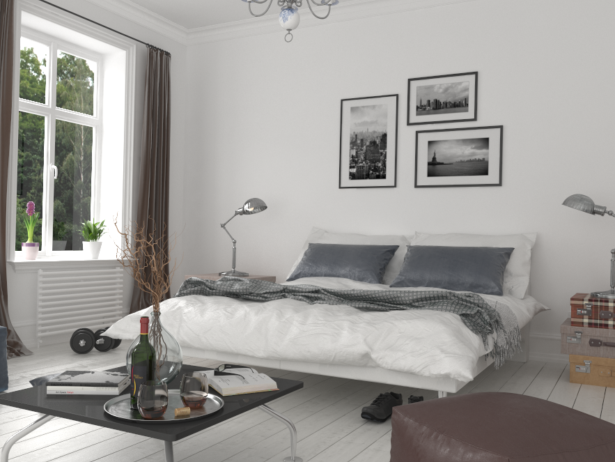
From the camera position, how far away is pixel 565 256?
4.72m

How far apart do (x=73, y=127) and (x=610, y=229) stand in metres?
4.60

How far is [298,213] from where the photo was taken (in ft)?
19.1

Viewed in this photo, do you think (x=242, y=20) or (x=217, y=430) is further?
(x=242, y=20)

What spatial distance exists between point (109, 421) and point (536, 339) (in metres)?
3.76

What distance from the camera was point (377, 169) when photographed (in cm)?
545

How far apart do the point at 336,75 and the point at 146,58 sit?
185cm

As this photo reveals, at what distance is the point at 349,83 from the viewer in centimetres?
560

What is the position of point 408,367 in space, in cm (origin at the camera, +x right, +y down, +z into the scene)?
(46, 62, 278)

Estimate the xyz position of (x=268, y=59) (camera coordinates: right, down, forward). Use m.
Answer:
(-0.38, -1.66, 6.00)

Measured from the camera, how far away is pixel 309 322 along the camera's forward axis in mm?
3159

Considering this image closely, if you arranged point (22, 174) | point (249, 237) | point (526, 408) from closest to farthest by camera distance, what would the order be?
point (526, 408)
point (22, 174)
point (249, 237)

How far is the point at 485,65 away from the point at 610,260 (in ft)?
5.93

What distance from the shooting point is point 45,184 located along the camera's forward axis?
17.5 feet

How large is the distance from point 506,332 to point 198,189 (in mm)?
3871

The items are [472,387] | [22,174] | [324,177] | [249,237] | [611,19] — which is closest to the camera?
[472,387]

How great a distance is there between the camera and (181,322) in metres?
3.50

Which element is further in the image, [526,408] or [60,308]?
[60,308]

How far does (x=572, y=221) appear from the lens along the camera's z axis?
4.70 m

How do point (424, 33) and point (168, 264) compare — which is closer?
point (424, 33)

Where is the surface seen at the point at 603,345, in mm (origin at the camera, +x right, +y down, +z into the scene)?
(1890, 734, 3943)

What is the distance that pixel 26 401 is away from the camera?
2.10 meters

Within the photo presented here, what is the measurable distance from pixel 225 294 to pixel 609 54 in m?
3.33
